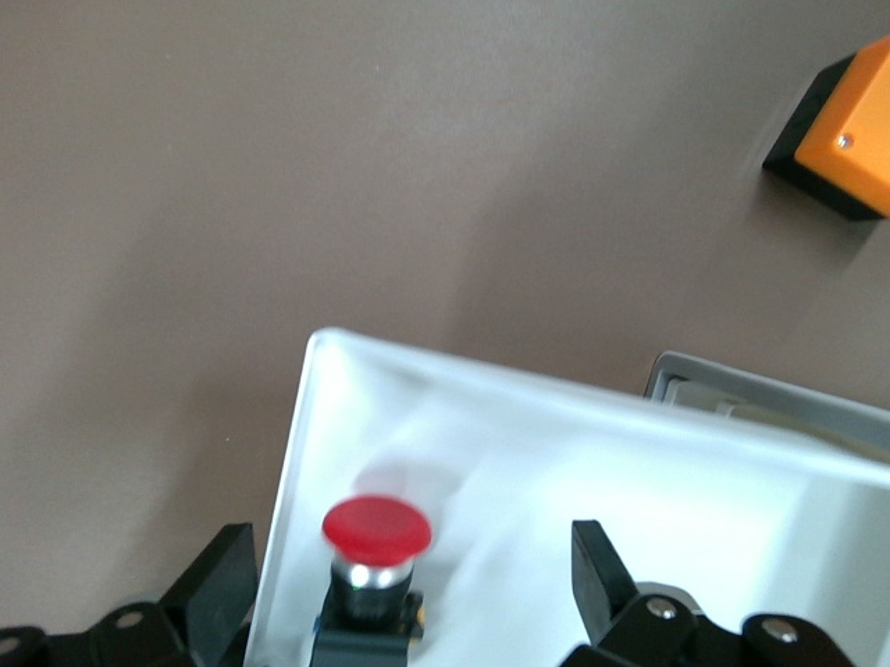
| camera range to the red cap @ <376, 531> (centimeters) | 23.8 |
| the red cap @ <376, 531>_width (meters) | 0.048 |
